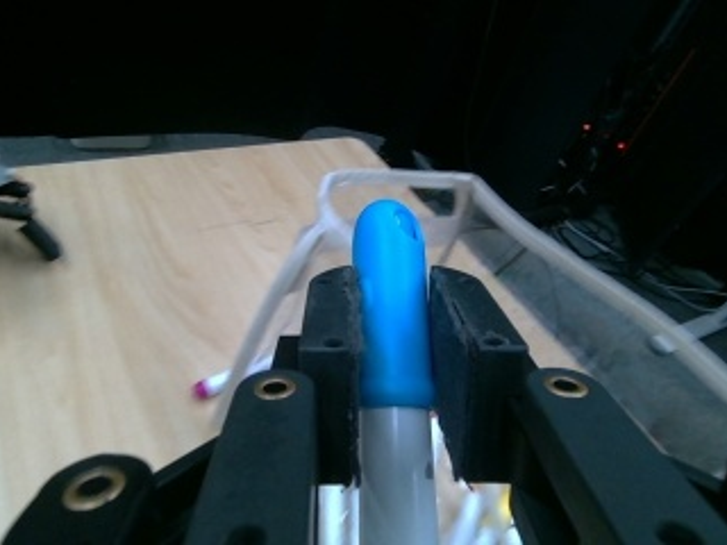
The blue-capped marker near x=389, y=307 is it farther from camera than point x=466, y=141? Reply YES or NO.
NO

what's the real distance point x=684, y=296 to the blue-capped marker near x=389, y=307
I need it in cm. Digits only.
217

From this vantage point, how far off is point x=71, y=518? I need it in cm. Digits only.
5

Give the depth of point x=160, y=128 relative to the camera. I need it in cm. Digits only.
123

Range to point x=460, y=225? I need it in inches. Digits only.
15

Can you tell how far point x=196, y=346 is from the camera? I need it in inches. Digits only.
17

